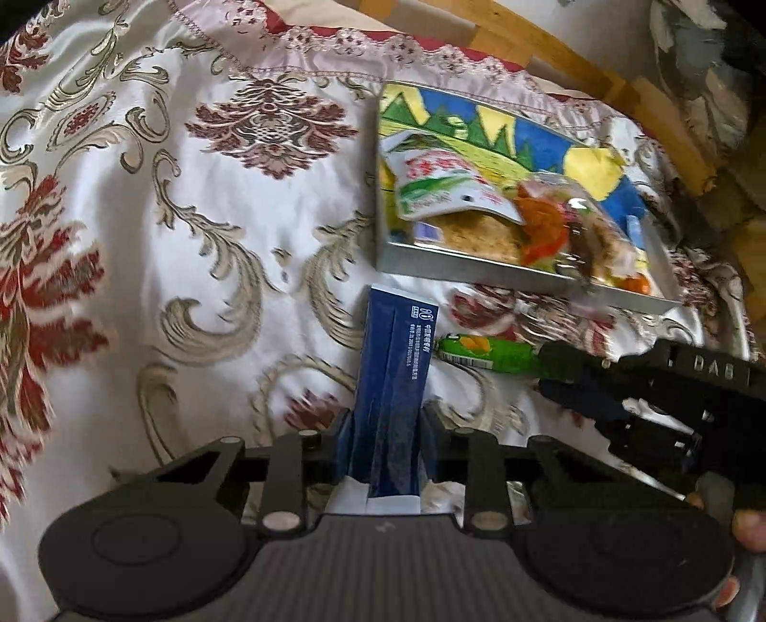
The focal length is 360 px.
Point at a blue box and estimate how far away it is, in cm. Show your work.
Location: (400, 327)
Edge pixels: (357, 389), (422, 395)
Size in the image = √((422 − 357)² + (395 − 389)²) = 65 px
Real size ≈ 2.8 cm
Distance from the camera = focal length × real size ÷ size in the image = 360 × 2.8 ÷ 65 = 15.5 cm
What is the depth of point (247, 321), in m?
0.19
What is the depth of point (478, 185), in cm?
23.9
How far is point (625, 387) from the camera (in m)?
0.15
